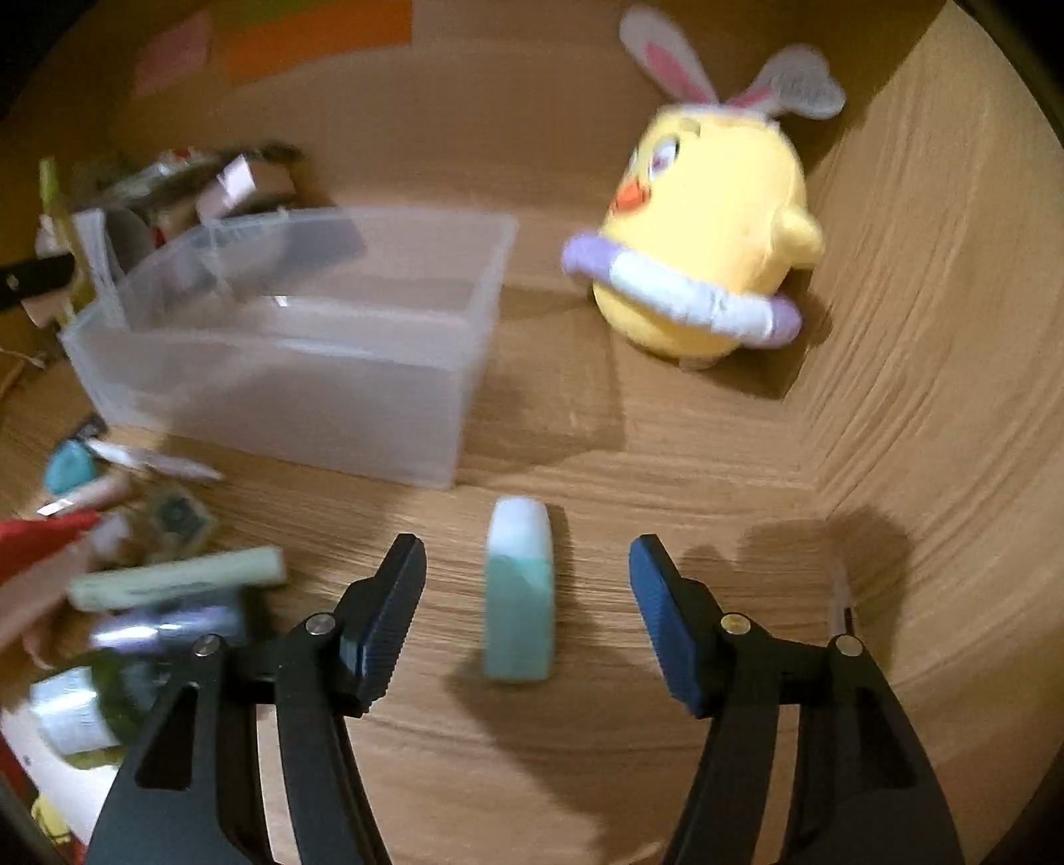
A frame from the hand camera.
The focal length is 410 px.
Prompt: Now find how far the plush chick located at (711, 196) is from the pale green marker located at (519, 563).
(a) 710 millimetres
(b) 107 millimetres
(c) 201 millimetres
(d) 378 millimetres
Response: (c)

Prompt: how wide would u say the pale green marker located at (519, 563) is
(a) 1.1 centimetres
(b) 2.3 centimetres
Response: (b)

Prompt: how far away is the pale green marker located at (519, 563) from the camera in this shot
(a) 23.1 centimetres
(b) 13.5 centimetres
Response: (b)

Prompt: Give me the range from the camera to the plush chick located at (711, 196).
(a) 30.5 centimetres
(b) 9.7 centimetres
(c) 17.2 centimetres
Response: (c)

